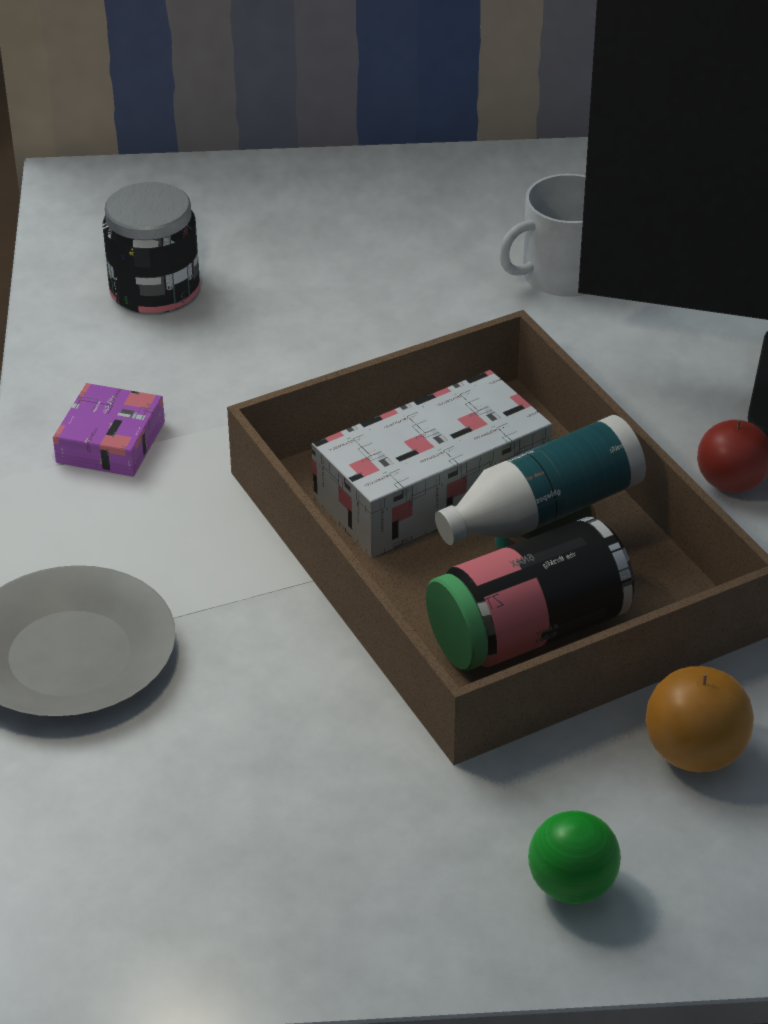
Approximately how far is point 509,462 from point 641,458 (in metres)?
0.113

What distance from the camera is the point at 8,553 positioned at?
1908 mm

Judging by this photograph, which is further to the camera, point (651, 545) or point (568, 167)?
point (568, 167)

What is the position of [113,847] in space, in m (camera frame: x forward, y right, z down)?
(1.661, -0.201, 0.250)

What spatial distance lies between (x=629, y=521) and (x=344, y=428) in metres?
0.274

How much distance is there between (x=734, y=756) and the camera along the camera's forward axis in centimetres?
168.6

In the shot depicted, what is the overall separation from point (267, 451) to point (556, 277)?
429mm

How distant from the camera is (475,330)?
2.021 metres

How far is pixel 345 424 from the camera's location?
201.0 centimetres

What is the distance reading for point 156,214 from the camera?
212.0 cm

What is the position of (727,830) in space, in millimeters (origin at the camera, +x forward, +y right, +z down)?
(1672, 257, 239)

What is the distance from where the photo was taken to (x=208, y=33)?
7.554ft

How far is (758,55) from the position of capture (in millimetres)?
1868

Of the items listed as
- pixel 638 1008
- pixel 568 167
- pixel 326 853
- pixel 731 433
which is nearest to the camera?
pixel 638 1008

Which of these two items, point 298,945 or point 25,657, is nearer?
point 298,945

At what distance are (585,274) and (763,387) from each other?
0.195 m

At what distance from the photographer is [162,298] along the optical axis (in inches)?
84.78
